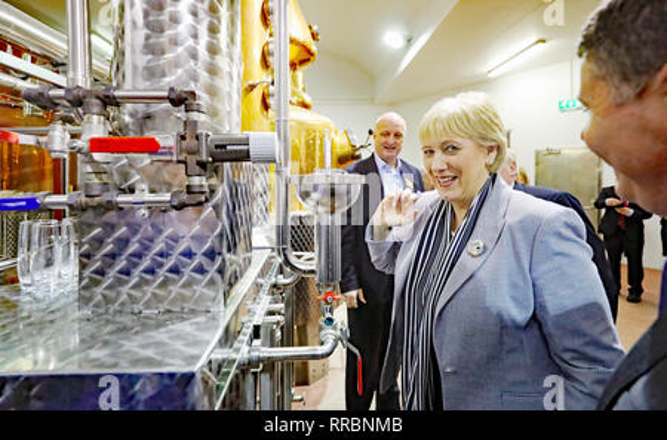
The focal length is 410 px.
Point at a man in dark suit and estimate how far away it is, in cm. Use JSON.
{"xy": [362, 270], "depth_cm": 184.3}
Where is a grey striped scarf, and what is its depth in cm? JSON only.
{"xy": [429, 294], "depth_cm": 105.0}
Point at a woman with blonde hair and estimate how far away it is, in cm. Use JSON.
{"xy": [488, 282], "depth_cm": 93.9}
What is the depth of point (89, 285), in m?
0.802
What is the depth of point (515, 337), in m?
0.930
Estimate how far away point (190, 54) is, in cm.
80.8
